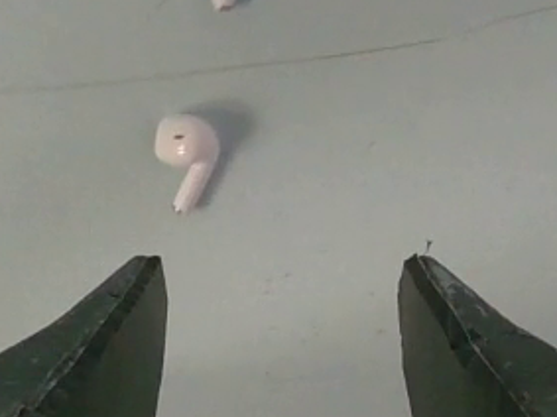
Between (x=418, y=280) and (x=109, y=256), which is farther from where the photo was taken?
(x=109, y=256)

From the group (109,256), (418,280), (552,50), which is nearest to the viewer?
(418,280)

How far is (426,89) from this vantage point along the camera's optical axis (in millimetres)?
240

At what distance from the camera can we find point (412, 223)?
0.840 feet

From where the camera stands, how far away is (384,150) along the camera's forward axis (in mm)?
248

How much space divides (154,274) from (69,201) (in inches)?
5.29

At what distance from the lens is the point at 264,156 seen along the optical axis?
0.251 m

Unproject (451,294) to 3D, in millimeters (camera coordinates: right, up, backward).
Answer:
(25, -12, -121)

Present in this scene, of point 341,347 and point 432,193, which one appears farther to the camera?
point 341,347

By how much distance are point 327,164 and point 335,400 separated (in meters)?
0.083

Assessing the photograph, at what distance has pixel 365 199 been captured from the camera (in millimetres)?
254

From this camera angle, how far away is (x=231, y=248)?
26.4 centimetres

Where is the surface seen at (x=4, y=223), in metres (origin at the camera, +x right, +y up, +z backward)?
(-0.086, -0.004, -0.266)

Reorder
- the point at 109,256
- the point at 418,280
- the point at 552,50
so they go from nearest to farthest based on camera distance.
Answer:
the point at 418,280
the point at 552,50
the point at 109,256

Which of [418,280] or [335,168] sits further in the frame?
[335,168]

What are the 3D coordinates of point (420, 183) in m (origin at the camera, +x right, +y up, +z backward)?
(0.042, 0.007, -0.251)

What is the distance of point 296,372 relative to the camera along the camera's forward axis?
27.9 cm

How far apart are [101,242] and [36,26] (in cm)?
6.9

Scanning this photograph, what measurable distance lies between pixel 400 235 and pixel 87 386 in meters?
0.177

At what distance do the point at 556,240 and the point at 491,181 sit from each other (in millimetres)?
28

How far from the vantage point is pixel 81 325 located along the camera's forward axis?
0.109 meters

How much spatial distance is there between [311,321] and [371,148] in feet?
0.199

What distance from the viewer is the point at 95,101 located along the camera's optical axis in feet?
0.816
